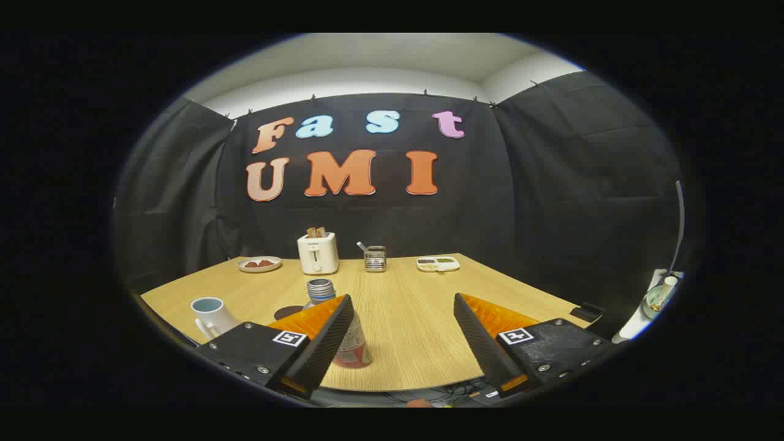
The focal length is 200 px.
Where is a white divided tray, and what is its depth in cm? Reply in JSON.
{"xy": [438, 263], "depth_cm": 75.4}
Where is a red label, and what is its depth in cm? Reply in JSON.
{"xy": [354, 354], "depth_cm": 20.0}
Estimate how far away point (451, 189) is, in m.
0.974
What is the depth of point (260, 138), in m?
0.874
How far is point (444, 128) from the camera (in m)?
0.960
